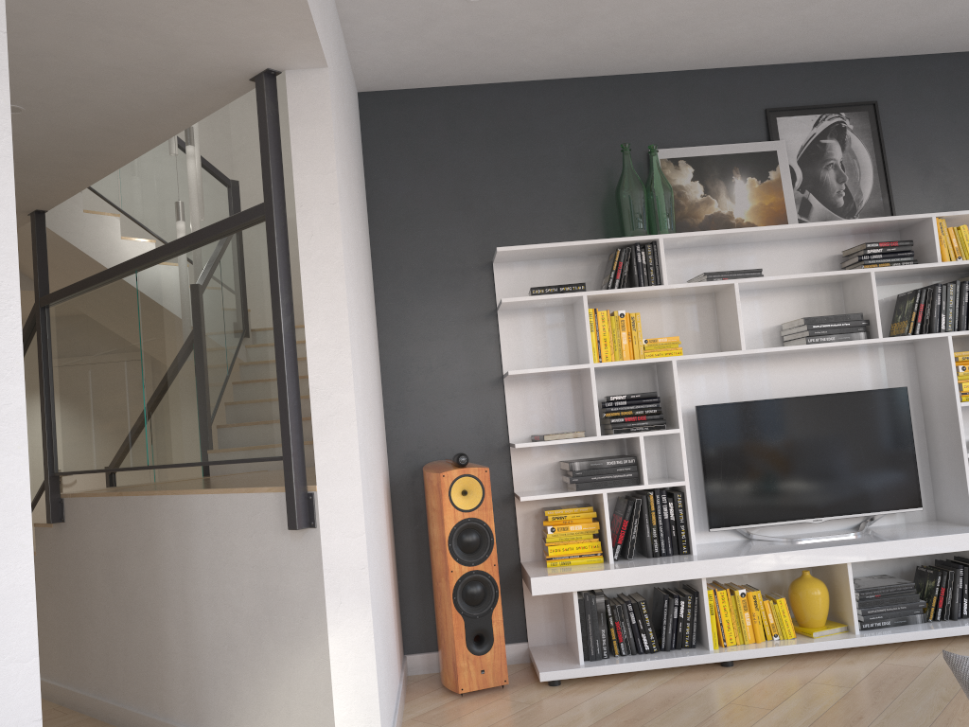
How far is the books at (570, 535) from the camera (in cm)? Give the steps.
Opposite edges: (543, 538), (596, 534)
Physical span ≈ 26.6 cm
Span in pixels = √((596 − 543)² + (538 − 534)²) = 53 px
Focal length ≈ 840 px
Distance from the camera = focal length × physical span ÷ span in pixels = 840 × 26.6 ÷ 53 = 421.6 cm
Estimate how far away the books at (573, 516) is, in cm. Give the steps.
Opposite edges: (544, 520), (597, 515)
Physical span ≈ 26.0 cm
Span in pixels = √((597 − 544)² + (520 − 515)²) = 53 px
Distance from the camera = focal length × physical span ÷ span in pixels = 840 × 26.0 ÷ 53 = 412.1 cm
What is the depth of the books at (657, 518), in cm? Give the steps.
Opposite edges: (653, 489), (661, 556)
Physical span ≈ 33.1 cm
Span in pixels = √((661 − 653)² + (556 − 489)²) = 67 px
Distance from the camera = focal length × physical span ÷ span in pixels = 840 × 33.1 ÷ 67 = 415.0 cm
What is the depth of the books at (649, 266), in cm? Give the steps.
Opposite edges: (647, 243), (653, 285)
Physical span ≈ 21.3 cm
Span in pixels = √((653 − 647)² + (285 − 243)²) = 42 px
Distance from the camera = focal length × physical span ÷ span in pixels = 840 × 21.3 ÷ 42 = 426.0 cm
